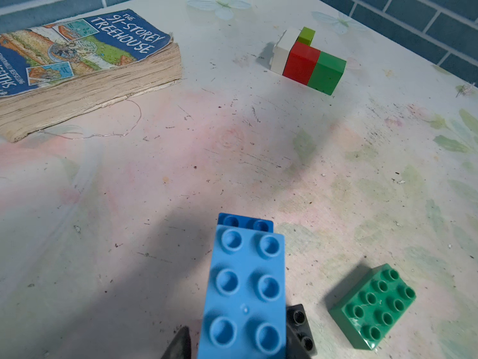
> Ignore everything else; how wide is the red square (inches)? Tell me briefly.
Around 1.5 inches, I'd say.
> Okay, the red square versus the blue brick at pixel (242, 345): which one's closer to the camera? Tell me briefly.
The blue brick, it seems.
